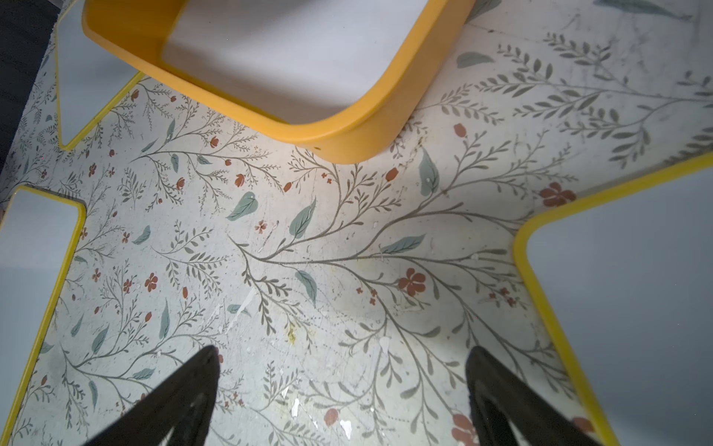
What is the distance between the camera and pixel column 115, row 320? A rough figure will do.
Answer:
25 cm
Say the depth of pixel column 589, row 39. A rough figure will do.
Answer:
15 cm
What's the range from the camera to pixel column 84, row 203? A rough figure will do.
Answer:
31 cm
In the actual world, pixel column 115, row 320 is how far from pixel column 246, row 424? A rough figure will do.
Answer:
18 cm
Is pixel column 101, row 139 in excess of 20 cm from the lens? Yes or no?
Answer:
yes
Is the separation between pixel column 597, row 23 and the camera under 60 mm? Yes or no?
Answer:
no
